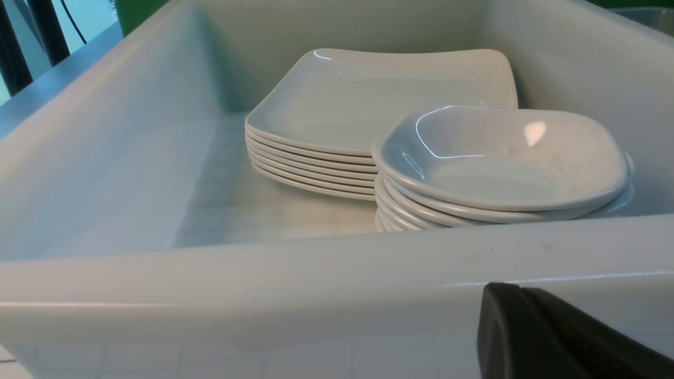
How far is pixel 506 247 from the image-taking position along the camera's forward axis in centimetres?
14.4

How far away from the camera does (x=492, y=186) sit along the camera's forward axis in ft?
0.90

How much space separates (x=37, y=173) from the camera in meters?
0.23

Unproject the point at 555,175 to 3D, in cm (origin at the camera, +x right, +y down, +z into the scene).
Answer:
(12.4, -1.2, 27.3)

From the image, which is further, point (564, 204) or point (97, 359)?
point (564, 204)

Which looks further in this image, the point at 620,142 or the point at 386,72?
the point at 386,72

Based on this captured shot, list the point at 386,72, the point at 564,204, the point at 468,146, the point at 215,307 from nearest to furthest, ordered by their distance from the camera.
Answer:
the point at 215,307, the point at 564,204, the point at 468,146, the point at 386,72

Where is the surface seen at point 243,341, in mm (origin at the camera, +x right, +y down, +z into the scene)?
(-27, 42, 137)

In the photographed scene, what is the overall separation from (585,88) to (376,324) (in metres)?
0.33

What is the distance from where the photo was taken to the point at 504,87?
18.37 inches

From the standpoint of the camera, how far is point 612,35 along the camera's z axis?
349mm

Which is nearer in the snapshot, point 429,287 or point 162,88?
point 429,287

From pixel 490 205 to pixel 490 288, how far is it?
0.11m

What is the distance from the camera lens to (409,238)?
14.8 centimetres

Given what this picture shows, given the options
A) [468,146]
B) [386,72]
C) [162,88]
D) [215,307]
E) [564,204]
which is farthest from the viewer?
[386,72]

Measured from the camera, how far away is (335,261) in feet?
0.46

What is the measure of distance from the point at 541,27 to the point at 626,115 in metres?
0.16

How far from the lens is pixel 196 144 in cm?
47.2

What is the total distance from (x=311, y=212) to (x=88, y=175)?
182mm

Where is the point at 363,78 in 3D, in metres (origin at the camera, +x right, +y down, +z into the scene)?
(0.026, -0.127, 0.518)

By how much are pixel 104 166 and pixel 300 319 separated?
217 millimetres

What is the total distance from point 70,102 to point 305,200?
0.20 metres

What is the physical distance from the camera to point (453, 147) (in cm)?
30.1
